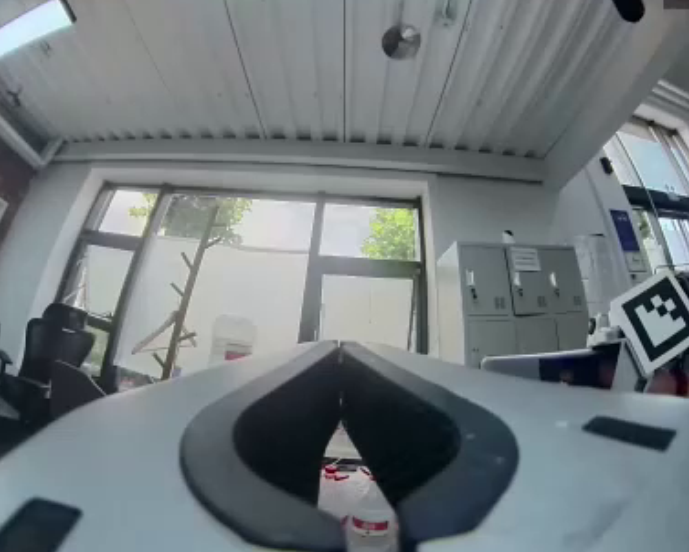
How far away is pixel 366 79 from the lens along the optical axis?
5.339ft

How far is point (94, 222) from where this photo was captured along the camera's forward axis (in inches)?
98.18

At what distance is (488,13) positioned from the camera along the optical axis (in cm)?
105.9

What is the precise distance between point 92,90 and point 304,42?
2.10 m

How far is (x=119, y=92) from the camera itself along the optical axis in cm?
165.6

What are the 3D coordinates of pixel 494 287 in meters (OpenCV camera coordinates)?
(0.895, 0.099, 1.579)

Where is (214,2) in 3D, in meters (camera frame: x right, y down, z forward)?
(-0.801, -1.590, 1.043)

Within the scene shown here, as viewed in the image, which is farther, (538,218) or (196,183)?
(196,183)

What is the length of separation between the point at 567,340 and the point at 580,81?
1.87 meters

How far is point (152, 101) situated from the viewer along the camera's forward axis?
1801 millimetres

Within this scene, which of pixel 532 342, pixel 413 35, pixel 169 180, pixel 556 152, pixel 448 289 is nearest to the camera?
pixel 413 35

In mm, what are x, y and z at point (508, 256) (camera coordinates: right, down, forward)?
(1039, -85, 1620)

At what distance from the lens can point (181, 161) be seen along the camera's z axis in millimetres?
2328

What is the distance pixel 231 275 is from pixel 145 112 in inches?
69.02

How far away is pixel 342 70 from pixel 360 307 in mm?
1861

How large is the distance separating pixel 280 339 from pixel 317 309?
0.39m

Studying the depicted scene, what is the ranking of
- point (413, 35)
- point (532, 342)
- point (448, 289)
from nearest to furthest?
point (413, 35) → point (532, 342) → point (448, 289)

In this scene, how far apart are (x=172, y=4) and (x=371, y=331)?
2792 mm

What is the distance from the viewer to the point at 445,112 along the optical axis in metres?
1.87

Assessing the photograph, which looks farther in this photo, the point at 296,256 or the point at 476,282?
the point at 296,256

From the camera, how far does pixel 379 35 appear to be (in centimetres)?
128.9

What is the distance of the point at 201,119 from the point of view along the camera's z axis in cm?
204.3

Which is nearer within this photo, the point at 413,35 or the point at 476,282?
the point at 413,35
